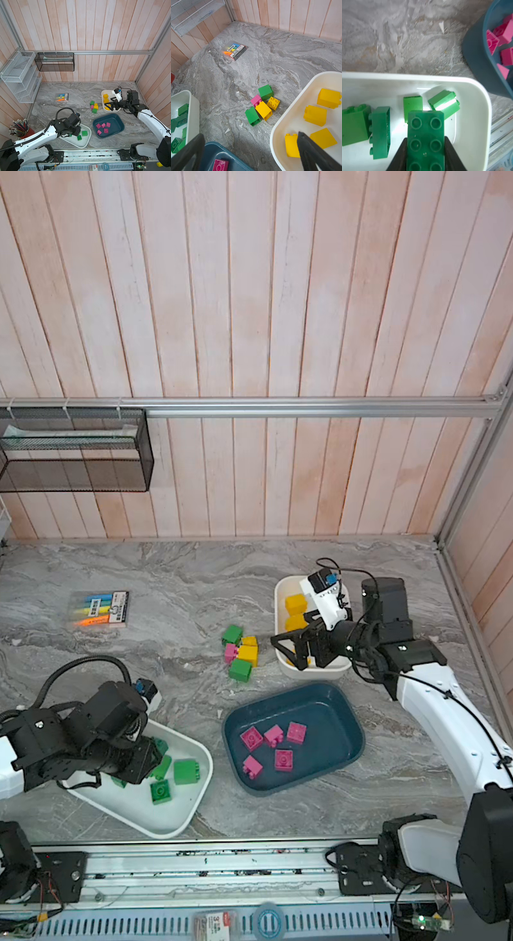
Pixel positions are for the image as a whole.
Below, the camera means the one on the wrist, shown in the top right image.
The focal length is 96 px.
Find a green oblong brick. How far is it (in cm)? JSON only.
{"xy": [426, 126], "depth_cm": 7.9}
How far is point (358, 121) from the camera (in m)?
0.126
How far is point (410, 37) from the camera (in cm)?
16.6
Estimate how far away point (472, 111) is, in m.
0.162
